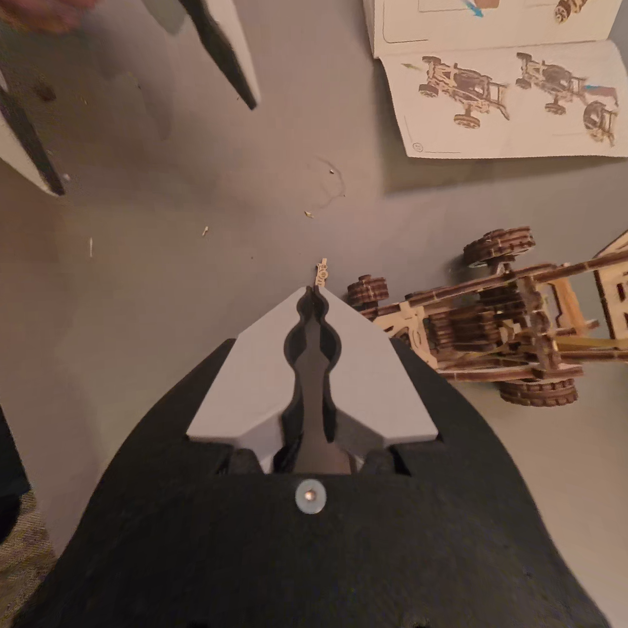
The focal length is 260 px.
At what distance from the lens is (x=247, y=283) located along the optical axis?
15.8 cm

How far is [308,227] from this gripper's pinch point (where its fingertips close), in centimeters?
4.0

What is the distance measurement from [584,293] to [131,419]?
0.28 metres

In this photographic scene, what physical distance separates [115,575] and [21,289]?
7.24 inches

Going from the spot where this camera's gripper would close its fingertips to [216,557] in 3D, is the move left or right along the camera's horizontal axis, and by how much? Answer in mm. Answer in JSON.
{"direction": "left", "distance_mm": 16}

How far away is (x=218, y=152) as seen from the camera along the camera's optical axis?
0.540ft

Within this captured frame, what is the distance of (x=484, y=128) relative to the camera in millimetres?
159

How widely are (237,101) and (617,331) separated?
22.2 cm

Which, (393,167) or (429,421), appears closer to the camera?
(429,421)

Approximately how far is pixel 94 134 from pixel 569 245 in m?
0.30

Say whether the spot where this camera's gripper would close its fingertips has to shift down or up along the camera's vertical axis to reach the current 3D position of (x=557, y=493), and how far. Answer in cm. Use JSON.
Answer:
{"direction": "down", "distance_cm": 11.9}

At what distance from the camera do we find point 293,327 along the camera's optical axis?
0.330 ft

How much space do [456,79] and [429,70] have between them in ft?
0.06

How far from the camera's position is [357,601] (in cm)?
3.8

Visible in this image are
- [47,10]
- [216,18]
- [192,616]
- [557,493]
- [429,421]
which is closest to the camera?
[192,616]

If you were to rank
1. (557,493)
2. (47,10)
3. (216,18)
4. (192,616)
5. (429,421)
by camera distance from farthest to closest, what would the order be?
(557,493) → (47,10) → (216,18) → (429,421) → (192,616)

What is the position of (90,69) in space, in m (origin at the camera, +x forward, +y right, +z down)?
(0.165, -0.140, -0.153)

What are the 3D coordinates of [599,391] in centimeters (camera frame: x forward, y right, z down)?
(16.0, 17.3, 4.7)

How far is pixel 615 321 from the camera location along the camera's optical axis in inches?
3.52

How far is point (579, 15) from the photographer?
0.573 ft

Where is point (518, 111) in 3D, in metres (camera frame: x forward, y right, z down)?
(0.163, 0.127, -0.126)

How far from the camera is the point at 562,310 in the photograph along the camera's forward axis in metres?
0.12

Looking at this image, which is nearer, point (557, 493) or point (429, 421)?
point (429, 421)

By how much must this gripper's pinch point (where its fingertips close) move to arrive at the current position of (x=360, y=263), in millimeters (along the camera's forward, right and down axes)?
(10, 28, -16)

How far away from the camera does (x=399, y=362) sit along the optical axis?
85 mm

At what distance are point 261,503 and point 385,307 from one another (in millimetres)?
96
